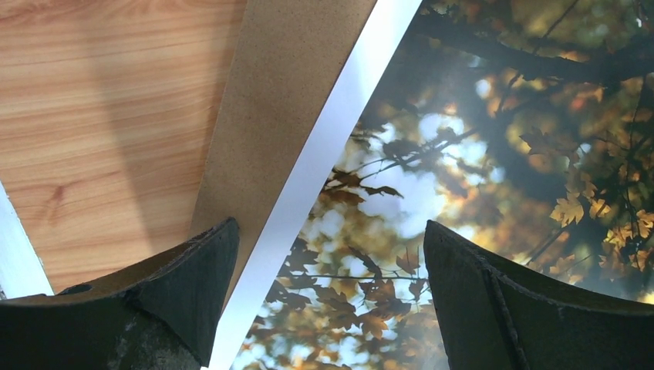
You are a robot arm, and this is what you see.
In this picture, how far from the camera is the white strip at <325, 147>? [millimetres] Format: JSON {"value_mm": 144}
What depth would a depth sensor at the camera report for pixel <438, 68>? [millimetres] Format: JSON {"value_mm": 143}
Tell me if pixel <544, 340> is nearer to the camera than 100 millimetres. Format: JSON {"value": true}
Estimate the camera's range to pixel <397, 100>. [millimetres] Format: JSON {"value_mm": 144}
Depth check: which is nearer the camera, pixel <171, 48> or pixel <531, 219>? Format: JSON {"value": "pixel <171, 48>"}
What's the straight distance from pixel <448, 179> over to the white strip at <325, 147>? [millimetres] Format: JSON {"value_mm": 64}
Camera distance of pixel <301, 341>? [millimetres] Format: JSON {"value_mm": 178}
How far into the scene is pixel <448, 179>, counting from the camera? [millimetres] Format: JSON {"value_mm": 163}
